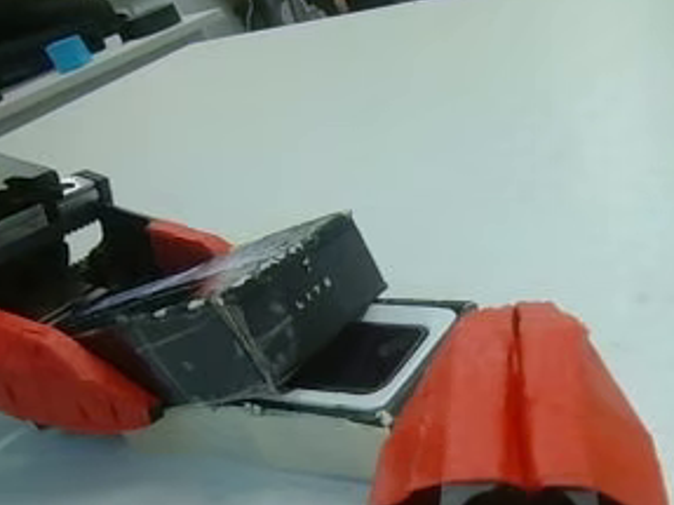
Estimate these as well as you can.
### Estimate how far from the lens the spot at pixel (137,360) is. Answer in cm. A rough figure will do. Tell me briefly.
I'd estimate 20 centimeters.

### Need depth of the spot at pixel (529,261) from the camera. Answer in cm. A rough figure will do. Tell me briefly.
It's 24 centimeters away.

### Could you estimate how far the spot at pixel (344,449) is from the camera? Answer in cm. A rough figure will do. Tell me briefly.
The depth is 17 centimeters.

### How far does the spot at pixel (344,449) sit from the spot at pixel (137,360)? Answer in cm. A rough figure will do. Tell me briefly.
Around 6 centimeters, point to point.

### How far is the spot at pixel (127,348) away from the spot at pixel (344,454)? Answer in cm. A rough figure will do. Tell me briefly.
Approximately 7 centimeters.

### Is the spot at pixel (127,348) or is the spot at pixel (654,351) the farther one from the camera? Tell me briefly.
The spot at pixel (127,348), it's more distant.

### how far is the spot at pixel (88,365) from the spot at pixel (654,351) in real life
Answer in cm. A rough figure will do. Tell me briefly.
My estimate is 15 centimeters.

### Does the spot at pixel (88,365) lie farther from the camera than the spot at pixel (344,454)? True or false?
true

